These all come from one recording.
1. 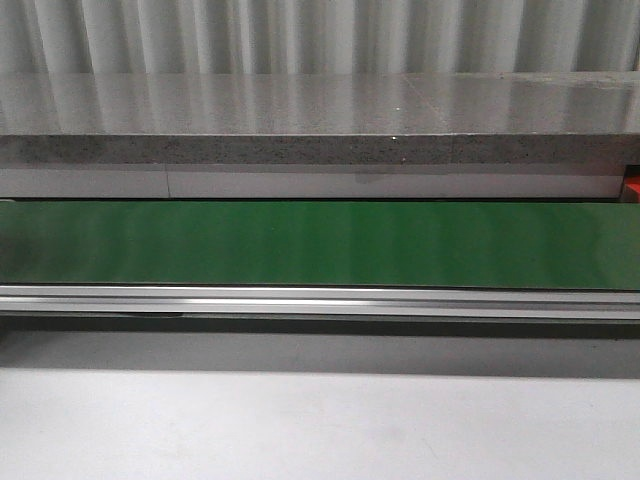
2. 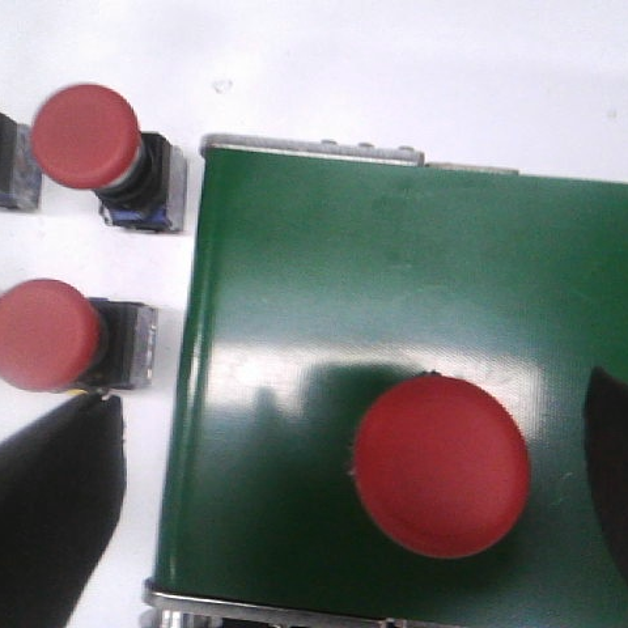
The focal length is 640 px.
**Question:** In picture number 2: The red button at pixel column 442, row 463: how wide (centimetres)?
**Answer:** 3.6 cm.

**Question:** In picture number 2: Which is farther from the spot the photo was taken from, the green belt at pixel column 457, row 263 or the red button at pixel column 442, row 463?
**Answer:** The green belt.

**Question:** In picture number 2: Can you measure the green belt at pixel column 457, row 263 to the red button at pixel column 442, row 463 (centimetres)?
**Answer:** 10.2 cm.

